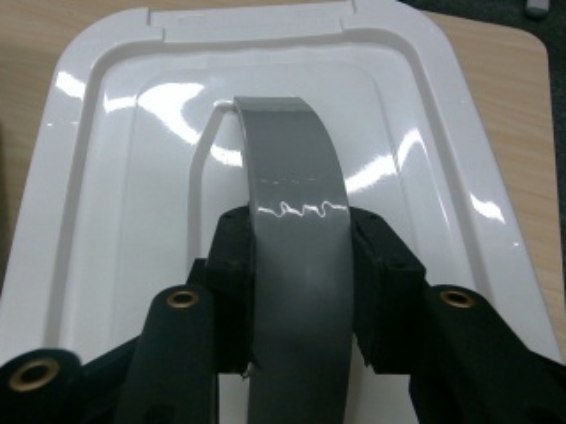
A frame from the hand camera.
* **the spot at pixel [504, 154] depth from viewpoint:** 264 mm
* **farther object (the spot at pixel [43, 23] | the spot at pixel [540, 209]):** the spot at pixel [43, 23]
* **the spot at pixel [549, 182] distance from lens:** 254 mm
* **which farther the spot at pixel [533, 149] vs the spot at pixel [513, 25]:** the spot at pixel [513, 25]
